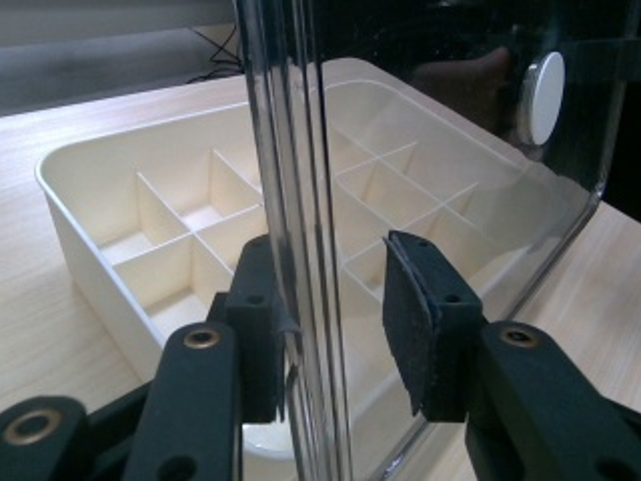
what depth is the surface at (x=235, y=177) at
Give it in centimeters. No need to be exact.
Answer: 29
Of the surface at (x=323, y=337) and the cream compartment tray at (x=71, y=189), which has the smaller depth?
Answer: surface at (x=323, y=337)
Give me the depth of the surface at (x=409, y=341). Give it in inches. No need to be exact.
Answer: 3
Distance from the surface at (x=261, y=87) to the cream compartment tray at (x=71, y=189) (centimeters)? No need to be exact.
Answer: 21
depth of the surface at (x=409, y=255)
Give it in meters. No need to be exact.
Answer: 0.09
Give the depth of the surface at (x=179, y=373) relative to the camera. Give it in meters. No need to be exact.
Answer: 0.06
